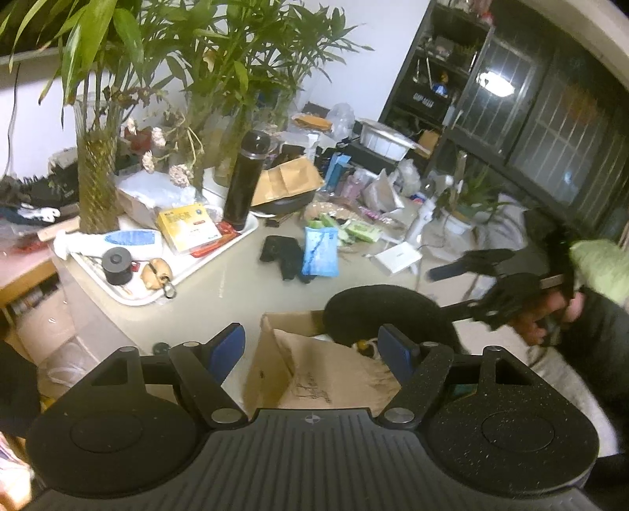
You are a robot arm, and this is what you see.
[INFO] distance camera to the spot at (x=401, y=188) (cm): 130.1
[INFO] camera range to the black glove at (x=285, y=258) (cm): 63.2
[INFO] the black flask at (x=246, y=181) depth estimate (cm): 60.2
[INFO] farther object (the cardboard box at (x=275, y=362) | the blue packet at (x=320, y=252)): blue packet
[INFO] the white tray at (x=236, y=240) depth estimate (cm): 62.0
[INFO] the spot at (x=439, y=233) depth value (cm): 164.5
[INFO] more distant: the spot at (x=504, y=233) or the spot at (x=381, y=265): spot at (x=504, y=233)
[INFO] the spot at (x=456, y=100) depth estimate (cm): 125.0
